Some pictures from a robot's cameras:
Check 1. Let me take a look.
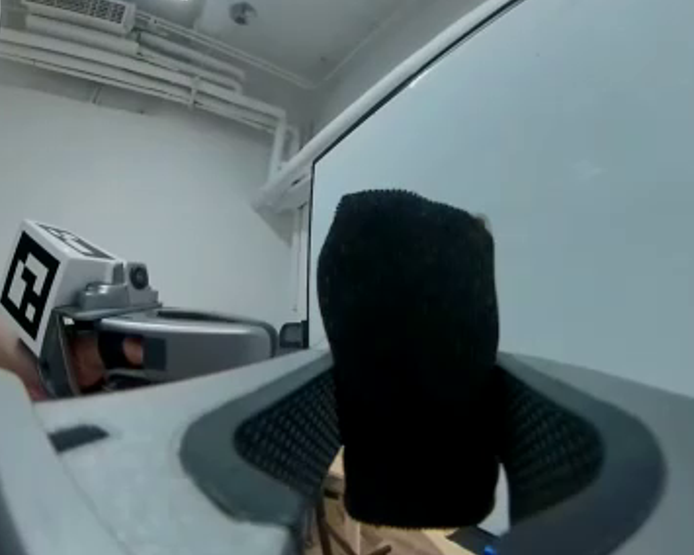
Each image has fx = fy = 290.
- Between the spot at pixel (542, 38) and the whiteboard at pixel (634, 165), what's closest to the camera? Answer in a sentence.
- Comparing the spot at pixel (542, 38) with the whiteboard at pixel (634, 165), the nearer to the camera is the whiteboard at pixel (634, 165).
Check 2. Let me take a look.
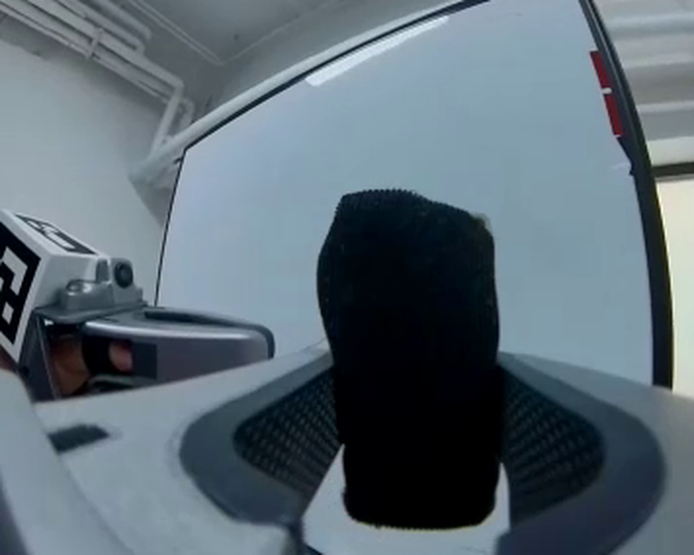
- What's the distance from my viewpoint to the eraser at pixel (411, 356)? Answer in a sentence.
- Along the camera's viewing axis, the eraser at pixel (411, 356) is 8.9 cm out.
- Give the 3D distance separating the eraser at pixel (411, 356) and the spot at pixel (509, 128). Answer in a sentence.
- The vector from the eraser at pixel (411, 356) to the spot at pixel (509, 128) has a length of 33.3 cm.
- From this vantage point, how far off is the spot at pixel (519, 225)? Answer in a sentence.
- The camera sees the spot at pixel (519, 225) at a depth of 28.2 cm.
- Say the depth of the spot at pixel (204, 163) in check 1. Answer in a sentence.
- The image puts the spot at pixel (204, 163) in check 1 at a depth of 242.6 cm.
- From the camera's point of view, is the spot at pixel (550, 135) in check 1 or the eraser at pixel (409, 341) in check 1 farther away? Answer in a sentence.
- For the eraser at pixel (409, 341) in check 1 versus the spot at pixel (550, 135) in check 1, the deeper object is the spot at pixel (550, 135) in check 1.
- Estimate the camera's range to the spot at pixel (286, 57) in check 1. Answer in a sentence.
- The spot at pixel (286, 57) in check 1 sits 218.8 cm from the camera.
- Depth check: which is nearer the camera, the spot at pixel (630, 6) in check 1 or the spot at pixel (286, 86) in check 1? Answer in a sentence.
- For the spot at pixel (630, 6) in check 1 versus the spot at pixel (286, 86) in check 1, closer to the camera is the spot at pixel (630, 6) in check 1.
